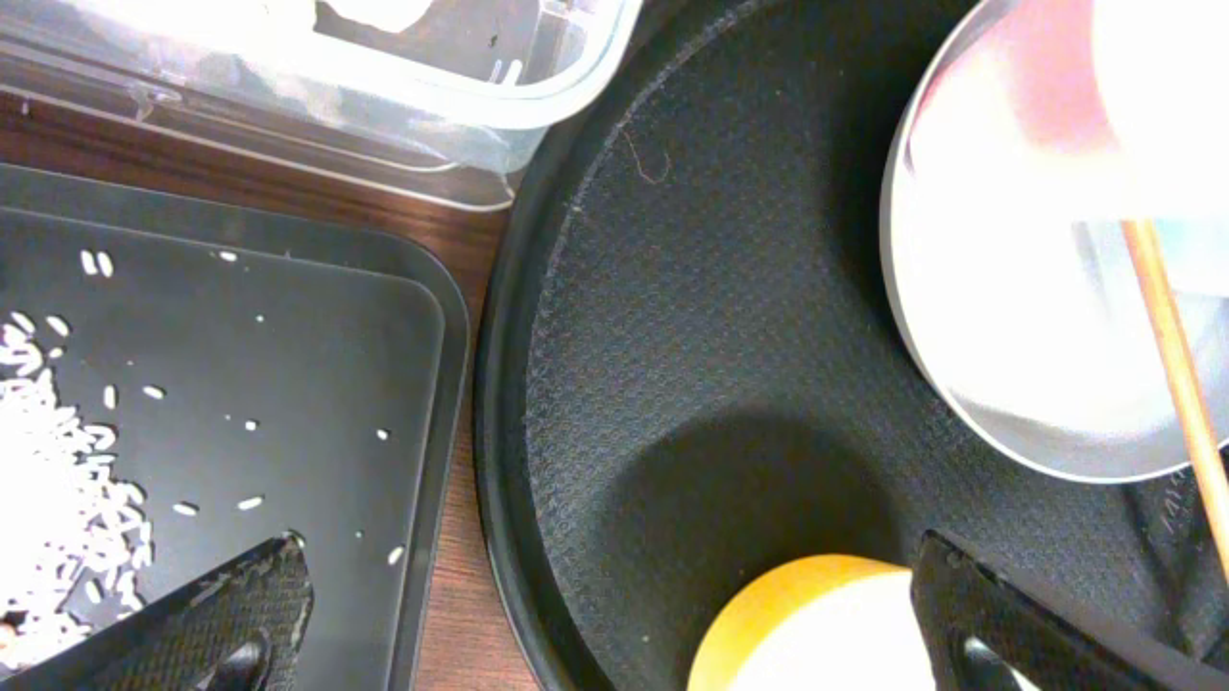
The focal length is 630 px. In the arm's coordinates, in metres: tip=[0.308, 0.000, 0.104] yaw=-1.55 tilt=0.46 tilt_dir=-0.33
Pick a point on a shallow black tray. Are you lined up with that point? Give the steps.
Shallow black tray: at (338, 367)
Spot straight below the gripper: (556, 439)
Error right in the picture ~ -0.068 m
Error up in the picture ~ 0.024 m
Picture right, in the arm's axes = (cos(yaw), sin(yaw)) = (cos(-1.55), sin(-1.55)) = (0.021, -1.000)
Picture up, in the arm's axes = (-sin(yaw), cos(yaw)) = (1.000, 0.021)
Move = error right * picture right + error up * picture up = -0.068 * (0.021, -1.000) + 0.024 * (1.000, 0.021) = (0.023, 0.069) m
Goal = tip + move = (0.308, 0.000) + (0.023, 0.069) = (0.331, 0.069) m
Length of the move = sqrt(0.023**2 + 0.069**2) = 0.073 m
Lined up (within 0.02 m)? 0.073 >= 0.02, so no
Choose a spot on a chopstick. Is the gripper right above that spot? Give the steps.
Chopstick: at (1180, 367)
Spot straight below the gripper: (556, 439)
Error right in the picture ~ 0.215 m
Error up in the picture ~ 0.026 m
Picture right, in the arm's axes = (cos(yaw), sin(yaw)) = (cos(-1.55), sin(-1.55)) = (0.021, -1.000)
Picture up, in the arm's axes = (-sin(yaw), cos(yaw)) = (1.000, 0.021)
Move = error right * picture right + error up * picture up = 0.215 * (0.021, -1.000) + 0.026 * (1.000, 0.021) = (0.031, -0.214) m
Goal = tip + move = (0.308, 0.000) + (0.031, -0.214) = (0.339, -0.214) m
Length of the move = sqrt(0.031**2 + (-0.214)**2) = 0.216 m
Lined up (within 0.02 m)? 0.216 >= 0.02, so no
